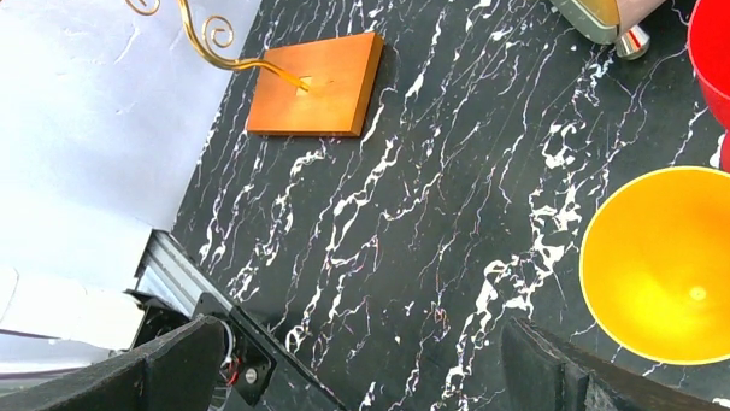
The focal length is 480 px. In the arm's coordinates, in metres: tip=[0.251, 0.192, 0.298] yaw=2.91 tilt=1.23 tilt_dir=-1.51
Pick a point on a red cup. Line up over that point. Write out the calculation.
Red cup: at (729, 48)
Going straight down, the gripper lands at: (597, 361)
Gap right in the image ~ 0.112 m
Gap up in the image ~ 0.145 m
Image right, in the arm's axes = (cos(yaw), sin(yaw)) = (cos(2.91), sin(2.91)) = (-0.973, 0.230)
Image up, in the arm's axes = (-sin(yaw), cos(yaw)) = (-0.230, -0.973)
Move = gap right * image right + gap up * image up = 0.112 * (-0.973, 0.230) + 0.145 * (-0.230, -0.973) = (-0.142, -0.115) m
Target = tip + move = (0.251, 0.192) + (-0.142, -0.115) = (0.109, 0.077) m
Length of the move = sqrt((-0.142)**2 + (-0.115)**2) = 0.183 m
Lined up before moving (within 0.02 m)? 0.183 >= 0.02, so no
